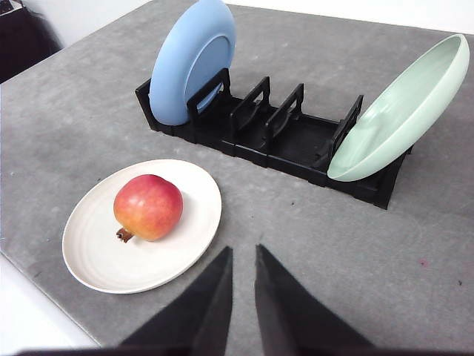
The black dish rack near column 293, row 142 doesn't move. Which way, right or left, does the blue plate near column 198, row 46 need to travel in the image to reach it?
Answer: right
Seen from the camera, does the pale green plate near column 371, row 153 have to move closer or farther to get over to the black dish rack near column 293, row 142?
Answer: farther
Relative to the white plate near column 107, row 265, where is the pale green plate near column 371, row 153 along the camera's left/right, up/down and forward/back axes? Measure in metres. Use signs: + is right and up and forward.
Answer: 0.282, 0.126, -0.082
